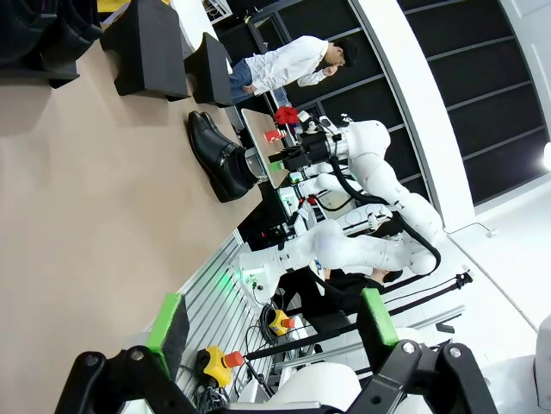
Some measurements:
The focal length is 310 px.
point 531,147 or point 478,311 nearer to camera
point 478,311
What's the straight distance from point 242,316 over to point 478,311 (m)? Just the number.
2.57
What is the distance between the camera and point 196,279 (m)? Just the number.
0.83
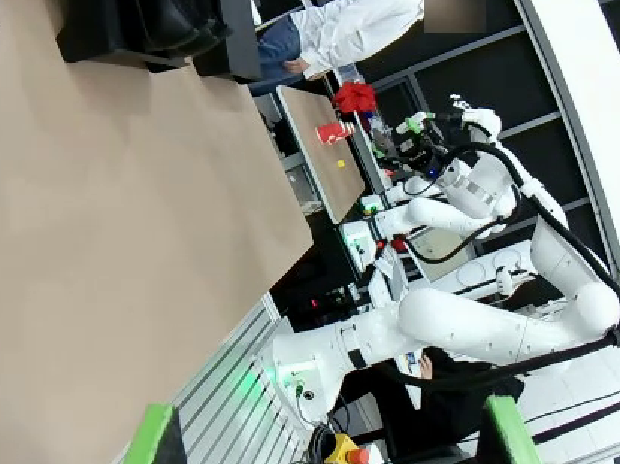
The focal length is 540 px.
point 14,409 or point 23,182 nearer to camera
point 14,409
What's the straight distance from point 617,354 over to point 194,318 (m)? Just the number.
3.62
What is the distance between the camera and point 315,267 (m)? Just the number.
2.13
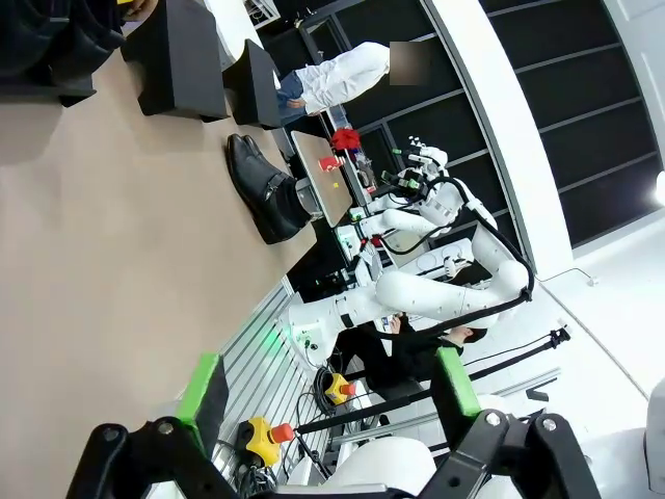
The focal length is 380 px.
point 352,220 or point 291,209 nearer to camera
point 291,209
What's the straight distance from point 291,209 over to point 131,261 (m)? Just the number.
0.48
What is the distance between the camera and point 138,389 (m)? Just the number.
0.36
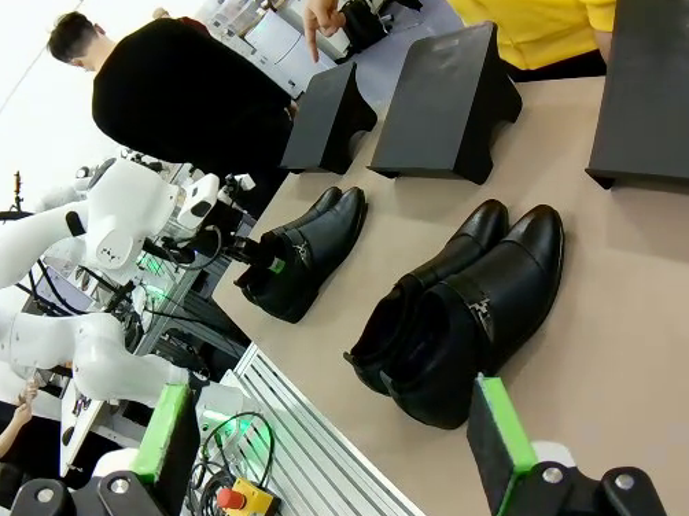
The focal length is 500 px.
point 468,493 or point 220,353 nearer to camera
point 468,493
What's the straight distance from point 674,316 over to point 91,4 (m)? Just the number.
4.75
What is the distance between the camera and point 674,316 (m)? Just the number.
0.38
